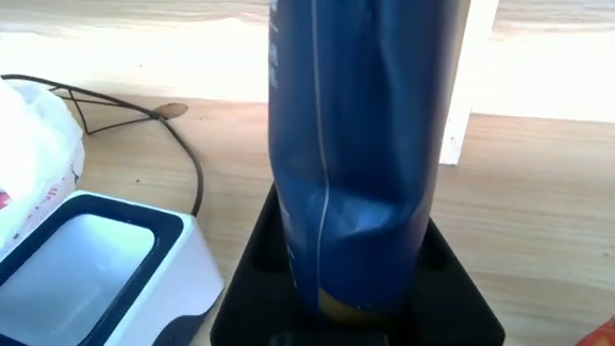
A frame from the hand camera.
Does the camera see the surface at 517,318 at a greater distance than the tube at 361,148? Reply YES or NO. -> YES
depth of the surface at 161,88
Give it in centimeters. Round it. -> roughly 48 centimeters
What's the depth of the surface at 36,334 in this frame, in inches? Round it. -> roughly 6 inches
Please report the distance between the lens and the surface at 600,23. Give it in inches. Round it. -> roughly 12 inches
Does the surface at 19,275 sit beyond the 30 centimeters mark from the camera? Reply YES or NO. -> NO
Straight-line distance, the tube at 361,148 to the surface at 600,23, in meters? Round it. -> roughly 0.37 meters
